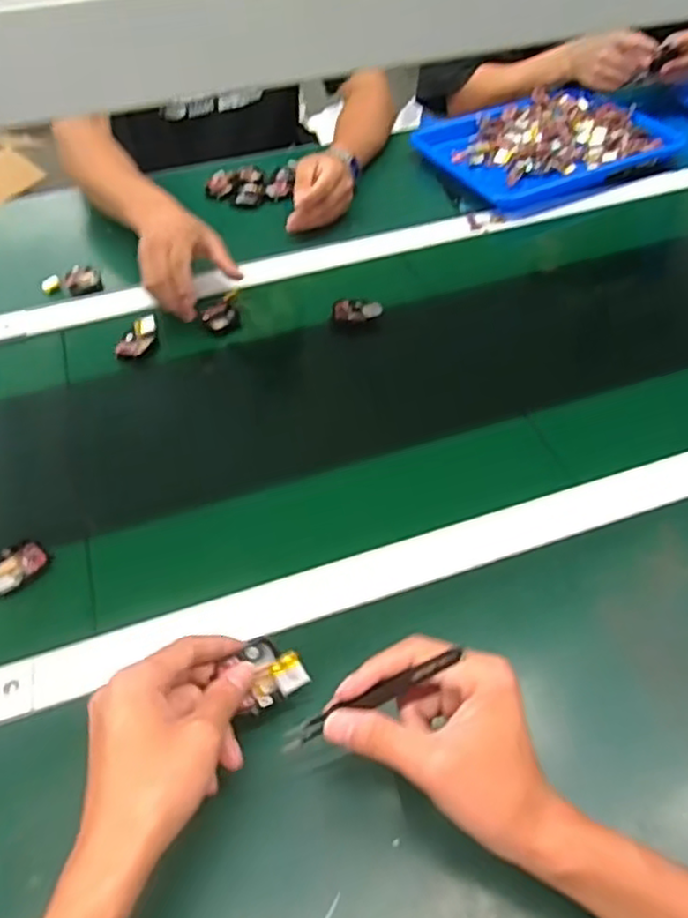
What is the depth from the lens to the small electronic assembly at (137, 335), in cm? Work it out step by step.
Opposite edges: (155, 314), (119, 359)
Actual span across the view ≈ 6.2 cm
Span in pixels = √((155 − 119)² + (359 − 314)²) = 58 px
Focal length ≈ 680 px
Distance from the camera = focal length × actual span / span in pixels = 680 × 6.2 / 58 = 72.7 cm
